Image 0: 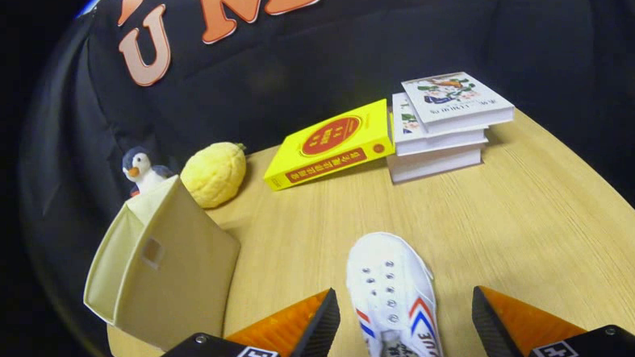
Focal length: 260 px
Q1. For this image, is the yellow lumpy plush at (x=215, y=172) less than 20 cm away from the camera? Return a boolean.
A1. False

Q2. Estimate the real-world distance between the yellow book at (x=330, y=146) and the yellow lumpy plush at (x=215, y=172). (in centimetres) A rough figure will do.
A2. 25 cm.

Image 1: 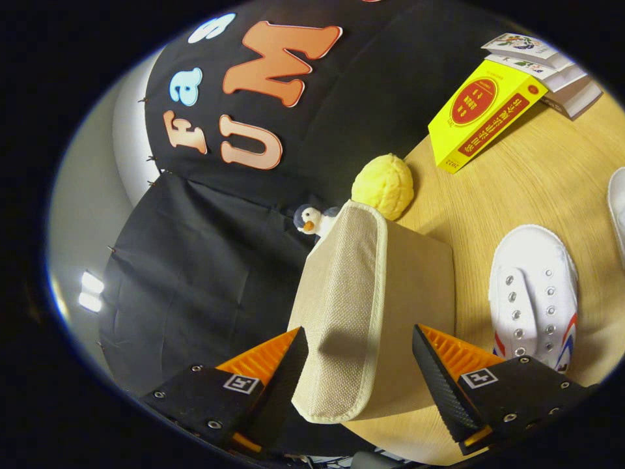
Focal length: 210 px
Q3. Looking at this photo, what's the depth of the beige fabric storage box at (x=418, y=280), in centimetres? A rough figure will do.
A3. 20 cm.

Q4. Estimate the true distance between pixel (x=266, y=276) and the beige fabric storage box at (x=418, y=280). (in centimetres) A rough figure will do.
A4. 94 cm.

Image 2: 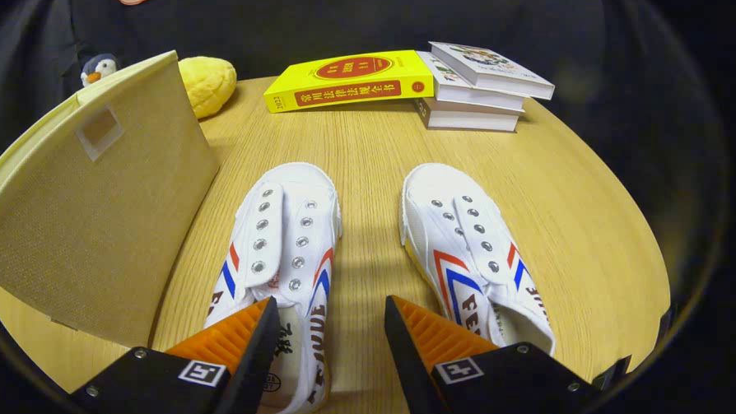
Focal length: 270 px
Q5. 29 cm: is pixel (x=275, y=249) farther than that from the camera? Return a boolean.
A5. False

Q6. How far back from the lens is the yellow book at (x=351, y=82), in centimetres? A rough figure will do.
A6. 35 cm.

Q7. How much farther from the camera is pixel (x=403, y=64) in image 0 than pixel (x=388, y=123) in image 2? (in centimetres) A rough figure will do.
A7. 22 cm.

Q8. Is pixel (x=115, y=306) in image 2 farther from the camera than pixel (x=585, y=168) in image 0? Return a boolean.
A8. False

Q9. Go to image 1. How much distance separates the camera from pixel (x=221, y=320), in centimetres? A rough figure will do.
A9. 92 cm.

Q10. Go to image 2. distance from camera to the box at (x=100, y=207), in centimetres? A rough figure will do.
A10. 11 cm.

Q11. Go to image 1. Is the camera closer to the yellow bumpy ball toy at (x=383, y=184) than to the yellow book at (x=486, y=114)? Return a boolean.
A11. False

